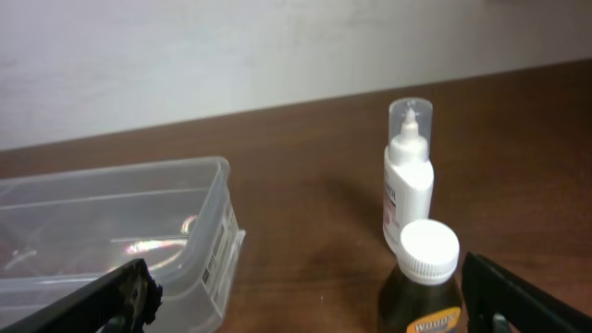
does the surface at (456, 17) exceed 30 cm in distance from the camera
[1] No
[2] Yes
2
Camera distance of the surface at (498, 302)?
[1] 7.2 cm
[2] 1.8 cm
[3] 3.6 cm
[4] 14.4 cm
1
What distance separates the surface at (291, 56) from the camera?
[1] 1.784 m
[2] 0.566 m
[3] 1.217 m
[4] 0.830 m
2
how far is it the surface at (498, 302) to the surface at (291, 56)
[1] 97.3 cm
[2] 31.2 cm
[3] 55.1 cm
3
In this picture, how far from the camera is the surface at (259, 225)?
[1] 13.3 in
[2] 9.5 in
1
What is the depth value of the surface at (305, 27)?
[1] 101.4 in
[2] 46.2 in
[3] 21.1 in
3
